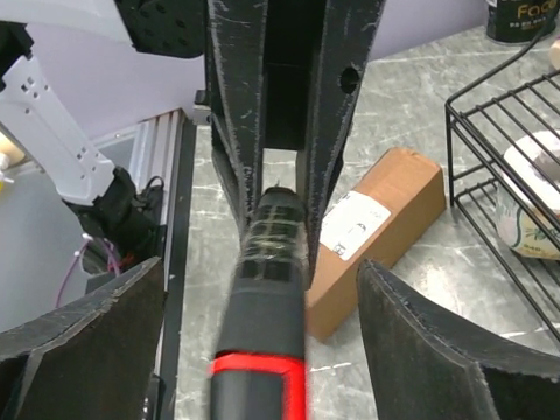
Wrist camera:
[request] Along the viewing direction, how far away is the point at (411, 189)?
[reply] 51.1cm
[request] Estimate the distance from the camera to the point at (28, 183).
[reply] 91.6cm
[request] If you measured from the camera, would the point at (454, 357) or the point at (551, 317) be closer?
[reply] The point at (454, 357)
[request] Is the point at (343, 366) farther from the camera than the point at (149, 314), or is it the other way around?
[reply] The point at (343, 366)
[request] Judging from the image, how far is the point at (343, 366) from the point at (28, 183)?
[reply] 74.7cm
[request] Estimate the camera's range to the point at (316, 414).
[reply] 47.8cm
